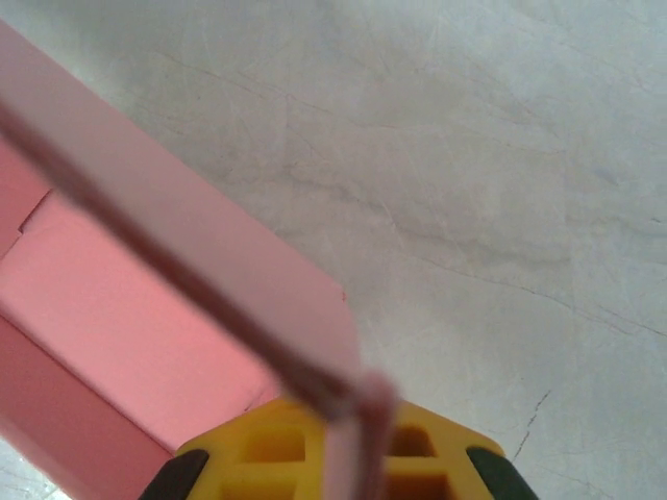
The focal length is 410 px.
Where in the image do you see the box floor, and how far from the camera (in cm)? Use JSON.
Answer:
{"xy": [116, 324], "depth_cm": 19.5}

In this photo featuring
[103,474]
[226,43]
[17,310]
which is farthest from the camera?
[226,43]

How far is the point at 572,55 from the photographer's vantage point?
230 millimetres

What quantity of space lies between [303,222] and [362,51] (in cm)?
10.1

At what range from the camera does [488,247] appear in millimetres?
210

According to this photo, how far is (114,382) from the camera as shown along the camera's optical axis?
189 millimetres

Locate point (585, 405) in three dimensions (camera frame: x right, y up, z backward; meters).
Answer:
(0.127, -0.076, -0.200)

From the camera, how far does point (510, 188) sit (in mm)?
216

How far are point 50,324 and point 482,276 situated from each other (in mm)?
213

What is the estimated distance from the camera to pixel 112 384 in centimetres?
18.9

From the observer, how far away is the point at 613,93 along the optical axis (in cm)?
22.7

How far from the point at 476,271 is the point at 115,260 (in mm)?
182

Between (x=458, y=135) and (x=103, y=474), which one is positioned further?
(x=458, y=135)

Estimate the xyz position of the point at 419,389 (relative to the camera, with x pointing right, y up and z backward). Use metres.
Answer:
(0.044, -0.067, -0.198)

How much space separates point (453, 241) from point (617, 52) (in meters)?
0.15

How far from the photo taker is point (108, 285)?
0.654 feet

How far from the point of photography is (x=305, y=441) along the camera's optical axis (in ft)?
0.23
